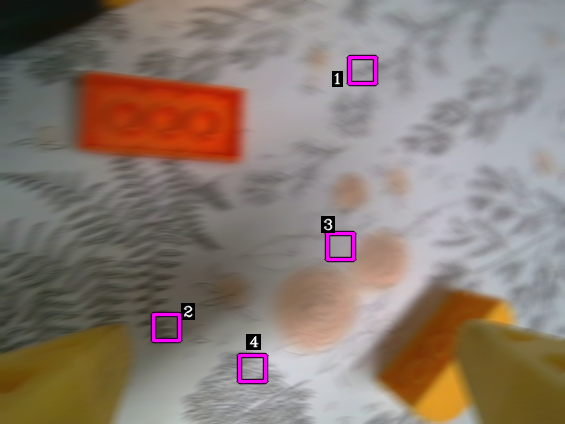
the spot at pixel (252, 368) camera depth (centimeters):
15.6
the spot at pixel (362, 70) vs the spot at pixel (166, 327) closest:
spot at pixel (166, 327)
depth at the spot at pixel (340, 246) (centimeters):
16.9
